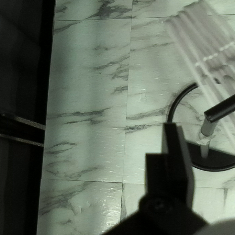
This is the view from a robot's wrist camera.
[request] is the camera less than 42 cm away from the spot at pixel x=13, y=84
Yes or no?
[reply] No.
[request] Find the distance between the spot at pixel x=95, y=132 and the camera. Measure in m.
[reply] Approx. 0.651 m.
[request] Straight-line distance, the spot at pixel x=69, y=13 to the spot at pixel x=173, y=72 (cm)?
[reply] Approx. 23.8 cm.
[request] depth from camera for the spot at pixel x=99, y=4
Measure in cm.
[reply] Approx. 70.0 cm.
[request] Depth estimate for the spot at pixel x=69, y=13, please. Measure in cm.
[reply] Approx. 71.2 cm.
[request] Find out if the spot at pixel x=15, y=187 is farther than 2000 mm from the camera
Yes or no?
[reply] No.
